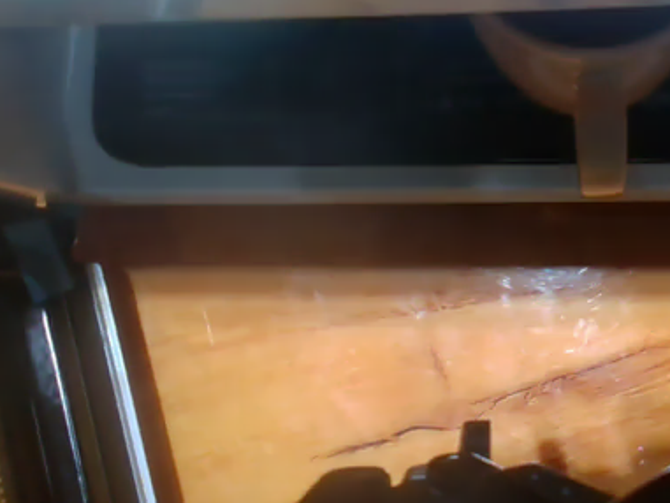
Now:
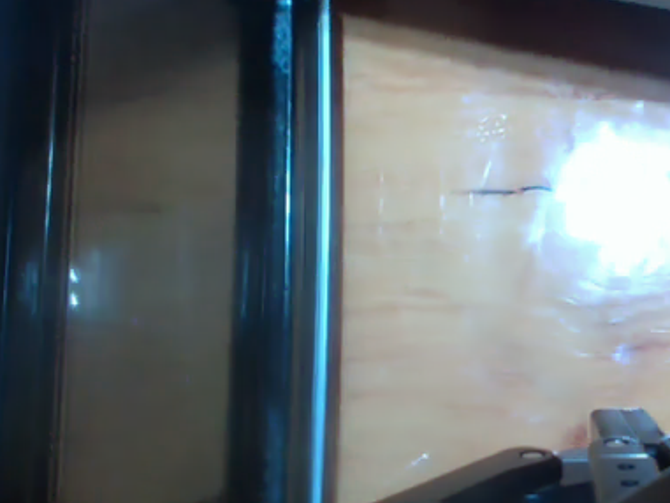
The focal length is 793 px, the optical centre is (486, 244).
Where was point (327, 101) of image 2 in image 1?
[130, 394]
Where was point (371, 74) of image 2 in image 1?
[180, 335]
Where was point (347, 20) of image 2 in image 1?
[135, 275]
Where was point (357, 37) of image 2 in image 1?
[153, 293]
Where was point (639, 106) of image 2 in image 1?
[506, 305]
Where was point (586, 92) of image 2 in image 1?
[442, 301]
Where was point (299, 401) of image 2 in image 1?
out of view
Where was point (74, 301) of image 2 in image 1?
out of view
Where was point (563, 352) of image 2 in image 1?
out of view
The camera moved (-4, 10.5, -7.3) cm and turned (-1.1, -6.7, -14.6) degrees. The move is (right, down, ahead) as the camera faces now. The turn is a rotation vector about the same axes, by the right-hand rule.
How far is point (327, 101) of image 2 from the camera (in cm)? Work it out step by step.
Same point in image 1: (130, 394)
Lens distortion: small
Without the rotation = (130, 394) rotated by (1.1, 6.7, 14.6) degrees = (213, 293)
Parallax in y = 293 − 101 = 192 px
Pixels from centre = 293 − 244 = 49 px
Depth = (focal length × move down − pixels from centre × move ahead) ÷ parallax = (793 × 10.5 − 49 × (-7.3)) ÷ 192 = (8326.5 − (-357.7)) ÷ 192 = 8684.2 ÷ 192 = 45.2 cm
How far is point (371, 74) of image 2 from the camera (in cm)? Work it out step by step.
Same point in image 1: (180, 335)
Lens distortion: small
Without the rotation = (180, 335) rotated by (1.1, 6.7, 14.6) degrees = (271, 251)
Parallax in y = 251 − 74 = 177 px
Pixels from centre = 251 − 244 = 7 px
Depth = (focal length × move down − pixels from centre × move ahead) ÷ parallax = (793 × 10.5 − 7 × (-7.3)) ÷ 177 = (8326.5 − (-51.1)) ÷ 177 = 8377.6 ÷ 177 = 47.3 cm
